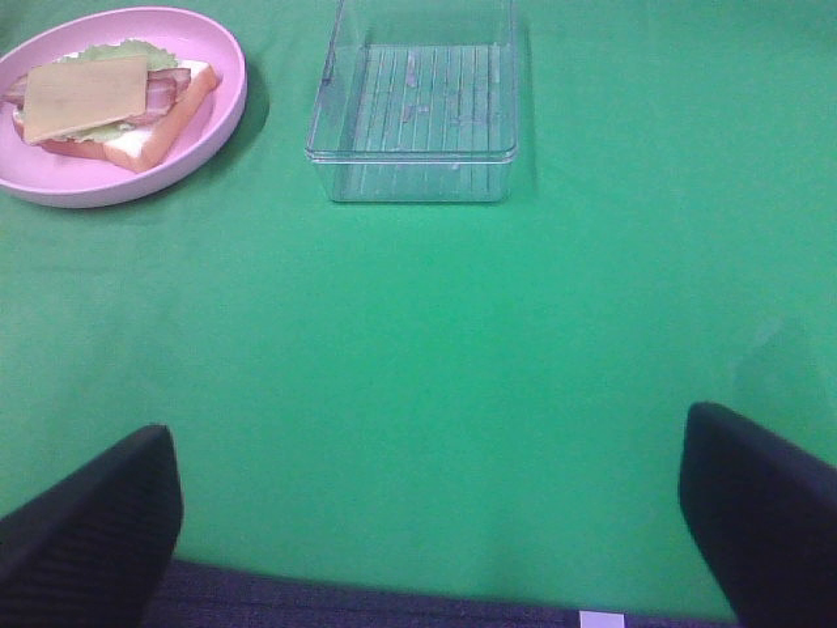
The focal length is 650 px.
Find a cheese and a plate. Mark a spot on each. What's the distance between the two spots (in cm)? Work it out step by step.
Cheese: pixel (83, 94), depth: about 48.4 cm
Plate: pixel (35, 175), depth: about 47.1 cm
Offset across the image: about 6.7 cm
Depth offset = 48.4 - 47.1 = 1.3 cm
Straight-line distance = sqrt(offset across the image^2 + depth offset^2) = sqrt(6.7^2 + 1.3^2) = 6.8 cm
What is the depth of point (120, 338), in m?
0.396
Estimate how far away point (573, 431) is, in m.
0.344
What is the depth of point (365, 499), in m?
0.333
